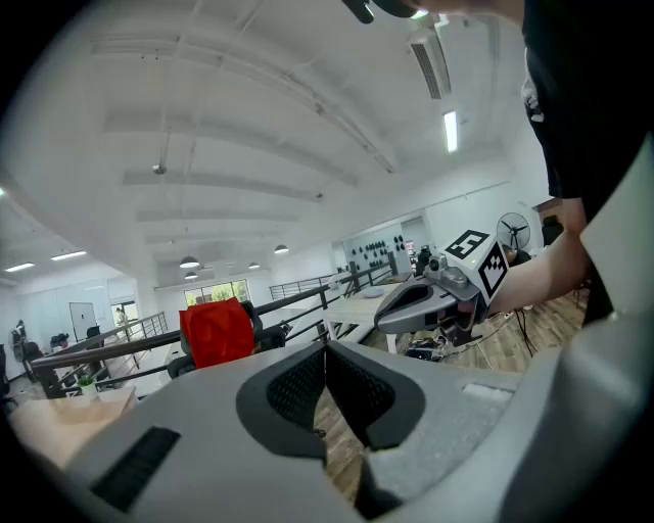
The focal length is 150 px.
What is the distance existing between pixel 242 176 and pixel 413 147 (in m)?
4.020

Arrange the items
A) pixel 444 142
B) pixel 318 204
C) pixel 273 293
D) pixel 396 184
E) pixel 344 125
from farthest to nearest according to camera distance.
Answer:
pixel 273 293 > pixel 318 204 > pixel 396 184 > pixel 444 142 > pixel 344 125

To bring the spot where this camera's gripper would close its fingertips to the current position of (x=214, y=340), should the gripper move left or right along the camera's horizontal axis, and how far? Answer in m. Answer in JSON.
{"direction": "left", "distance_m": 0.365}

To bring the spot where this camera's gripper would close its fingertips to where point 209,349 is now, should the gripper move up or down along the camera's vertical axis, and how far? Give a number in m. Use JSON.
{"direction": "down", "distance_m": 0.226}

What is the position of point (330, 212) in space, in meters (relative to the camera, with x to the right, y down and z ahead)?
(0.127, -1.725, 5.203)

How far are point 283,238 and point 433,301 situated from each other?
6.682 metres

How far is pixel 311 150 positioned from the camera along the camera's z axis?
2829 mm

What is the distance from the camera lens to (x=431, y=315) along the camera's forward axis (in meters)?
0.161

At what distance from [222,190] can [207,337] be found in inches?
161.03

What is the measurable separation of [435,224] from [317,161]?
10.928ft

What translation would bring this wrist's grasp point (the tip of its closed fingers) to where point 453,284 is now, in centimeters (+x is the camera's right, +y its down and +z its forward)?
(15.5, -2.5, 5.8)

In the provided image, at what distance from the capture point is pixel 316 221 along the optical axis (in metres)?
5.565

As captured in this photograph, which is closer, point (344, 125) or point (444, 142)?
point (344, 125)

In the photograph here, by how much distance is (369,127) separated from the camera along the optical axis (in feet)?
7.233

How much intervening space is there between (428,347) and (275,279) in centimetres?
600.3

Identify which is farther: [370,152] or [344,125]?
[370,152]

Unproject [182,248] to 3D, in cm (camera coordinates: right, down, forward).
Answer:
(-484.4, -47.5, 408.8)

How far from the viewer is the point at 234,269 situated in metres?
5.809

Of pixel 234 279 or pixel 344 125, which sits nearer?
pixel 344 125

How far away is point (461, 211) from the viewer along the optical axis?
9.846 feet

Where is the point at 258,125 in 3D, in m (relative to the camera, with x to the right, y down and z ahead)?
(-1.101, -2.210, 1.875)

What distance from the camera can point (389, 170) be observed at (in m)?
3.649

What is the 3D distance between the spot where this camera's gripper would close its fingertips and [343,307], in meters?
1.668

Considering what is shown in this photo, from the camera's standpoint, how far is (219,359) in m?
0.389

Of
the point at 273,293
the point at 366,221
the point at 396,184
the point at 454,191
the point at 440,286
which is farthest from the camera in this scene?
the point at 273,293

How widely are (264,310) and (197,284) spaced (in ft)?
20.263

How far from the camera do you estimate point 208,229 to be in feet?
13.974
